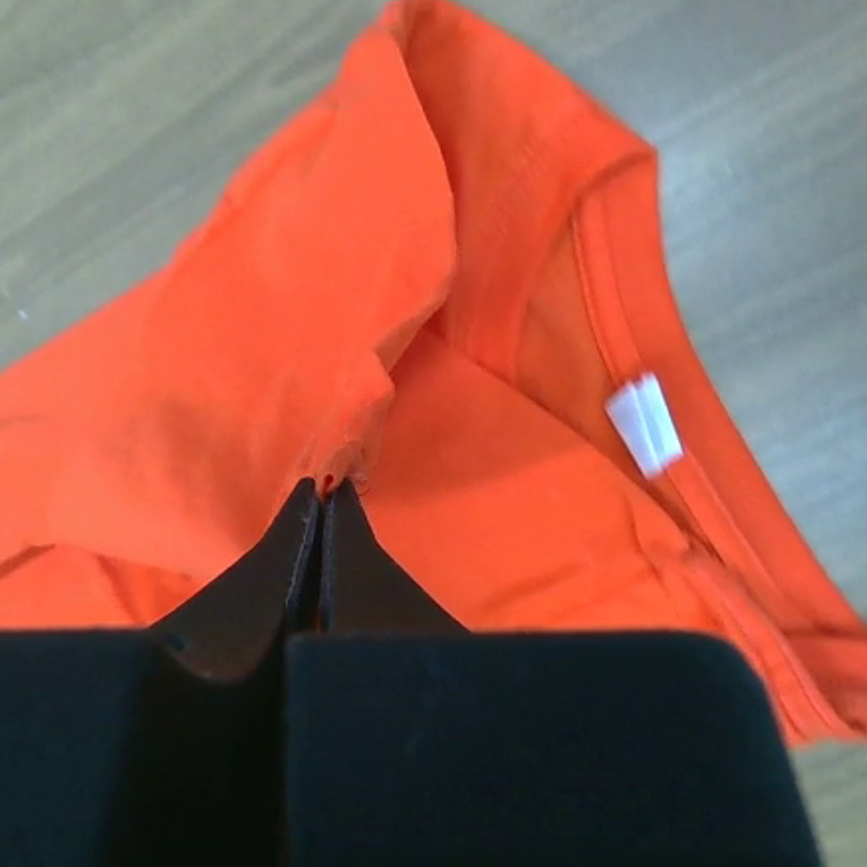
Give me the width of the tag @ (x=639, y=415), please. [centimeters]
Approximately 1.6 centimeters.
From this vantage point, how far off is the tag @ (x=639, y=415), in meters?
Approximately 0.252 meters.
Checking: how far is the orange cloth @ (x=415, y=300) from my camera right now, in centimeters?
It's about 24.2 centimeters away.
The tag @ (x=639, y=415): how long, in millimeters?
28 millimeters, roughly.
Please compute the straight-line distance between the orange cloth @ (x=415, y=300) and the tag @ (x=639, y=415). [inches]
I'd say 3.3 inches.
